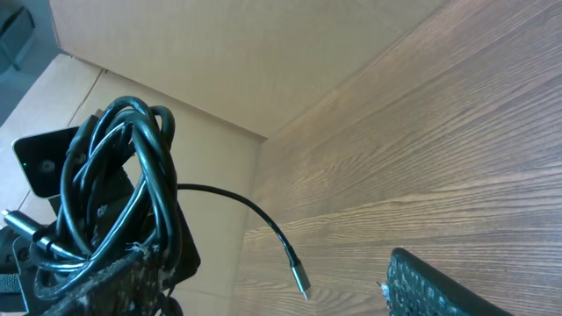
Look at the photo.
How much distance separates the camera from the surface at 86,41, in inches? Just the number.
33.6
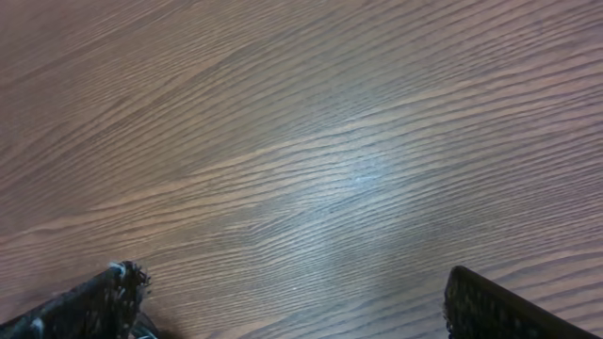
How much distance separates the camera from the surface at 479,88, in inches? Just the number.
10.9
